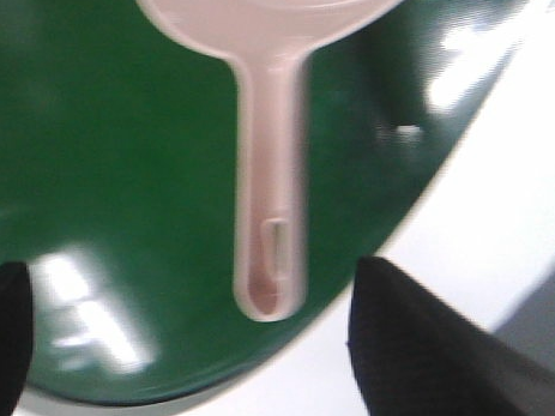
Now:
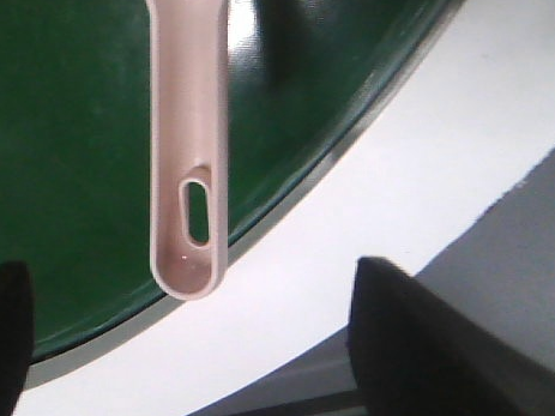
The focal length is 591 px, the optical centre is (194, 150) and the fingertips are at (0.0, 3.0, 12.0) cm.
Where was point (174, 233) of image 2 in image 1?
[264, 264]
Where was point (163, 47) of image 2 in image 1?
[256, 113]
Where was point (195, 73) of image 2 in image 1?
[280, 132]
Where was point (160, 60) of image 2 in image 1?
[253, 124]
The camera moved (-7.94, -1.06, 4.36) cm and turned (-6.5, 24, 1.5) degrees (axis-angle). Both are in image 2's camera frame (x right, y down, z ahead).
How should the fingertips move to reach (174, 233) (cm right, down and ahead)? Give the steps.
Match in image 1: (264, 264)
Lens distortion: small
With the camera's turn undone = (264, 264) rotated by (6.5, -24, -1.5) degrees = (13, 199)
Disparity in x = 13 - 174 = -161 px
Pixels from centre = 13 - 194 = -181 px
Depth = (focal length * move right - pixels from centre * move ahead) / disparity = (591 * (-7.94) - (-181) * 4.36) / (-161) = (-4692.54 - (-789.16)) / (-161) = -3903.38 / (-161) = 24.2 cm
Right of the camera = (x - centre x) * depth / focal length = (174 - 194) * 24.2 / 591 = -0.8 cm
Down from the camera = (y - centre y) * depth / focal length = (233 - 150) * 24.2 / 591 = 3.4 cm
Offset = (right, down, depth) - fingertips = (-0.8, 3.4, 24.2) - (0.0, 3.0, 12.0) = (-0.8, 0.4, 12.2) cm
Between the fingers? no
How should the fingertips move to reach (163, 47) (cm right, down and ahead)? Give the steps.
Match in image 1: (256, 113)
Lens distortion: small
With the camera's turn undone = (256, 113) rotated by (6.5, -24, -1.5) degrees = (-1, 42)
Disparity in x = -1 - 163 = -164 px
Pixels from centre = -1 - 194 = -195 px
Depth = (focal length * move right - pixels from centre * move ahead) / disparity = (591 * (-7.94) - (-195) * 4.36) / (-164) = (-4692.54 - (-850.2)) / (-164) = -3842.34 / (-164) = 23.4 cm
Right of the camera = (x - centre x) * depth / focal length = (163 - 194) * 23.4 / 591 = -1.2 cm
Down from the camera = (y - centre y) * depth / focal length = (47 - 150) * 23.4 / 591 = -4.1 cm
Offset = (right, down, depth) - fingertips = (-1.2, -4.1, 23.4) - (0.0, 3.0, 12.0) = (-1.2, -7.1, 11.4) cm
Between the fingers? no
